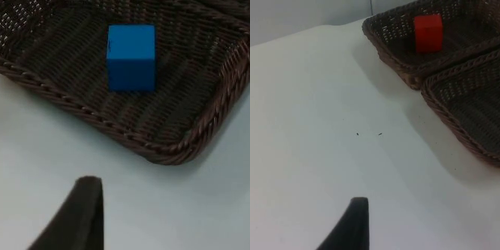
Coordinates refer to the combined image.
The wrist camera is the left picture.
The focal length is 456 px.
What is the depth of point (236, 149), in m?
0.45
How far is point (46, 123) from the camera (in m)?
0.47
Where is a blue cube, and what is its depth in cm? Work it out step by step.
Position in the image: (131, 57)
Opposite edges: (131, 24), (131, 91)
Size in pixels = 91 - 24 = 67 px
Real size ≈ 7.1 cm
Distance from the camera = focal length * real size / size in pixels = 456 * 7.1 / 67 = 48.3 cm
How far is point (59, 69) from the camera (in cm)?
51.0
